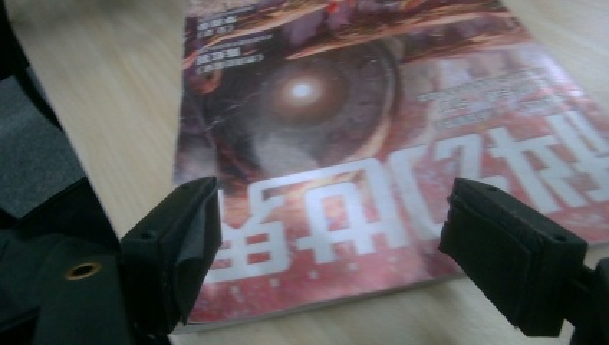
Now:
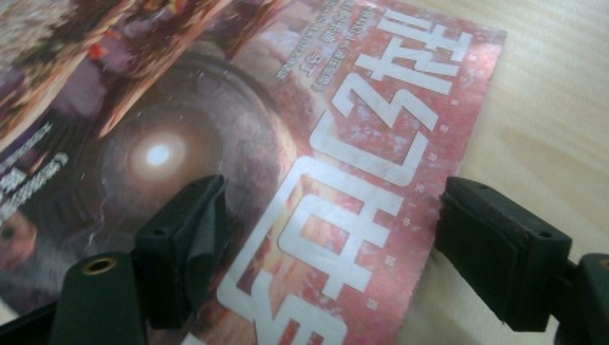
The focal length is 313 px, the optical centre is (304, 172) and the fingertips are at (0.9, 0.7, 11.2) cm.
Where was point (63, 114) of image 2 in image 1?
[283, 34]
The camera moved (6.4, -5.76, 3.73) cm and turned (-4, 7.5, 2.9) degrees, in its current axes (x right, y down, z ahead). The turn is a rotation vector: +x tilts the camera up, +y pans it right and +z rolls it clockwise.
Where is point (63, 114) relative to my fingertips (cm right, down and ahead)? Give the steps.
In image 1: (283, 34)
Lens distortion: small
With the camera's turn undone = (283, 34) rotated by (4, -7.5, -2.9) degrees = (232, 6)
Parallax in x = 232 - 63 = 169 px
Pixels from centre = 232 - 304 = -72 px
Depth = (focal length * move right - pixels from centre * move ahead) / parallax = (313 * 6.4 - (-72) * 3.73) / 169 = (2003.2 - (-268.56)) / 169 = 2271.76 / 169 = 13.4 cm
Right of the camera = (x - centre x) * depth / focal length = (63 - 304) * 13.4 / 313 = -10.3 cm
Down from the camera = (y - centre y) * depth / focal length = (114 - 172) * 13.4 / 313 = -2.5 cm
Offset = (right, down, depth) - fingertips = (-10.3, -2.5, 13.4) - (0.9, 0.7, 11.2) = (-11.2, -3.2, 2.2) cm
Between the fingers? no
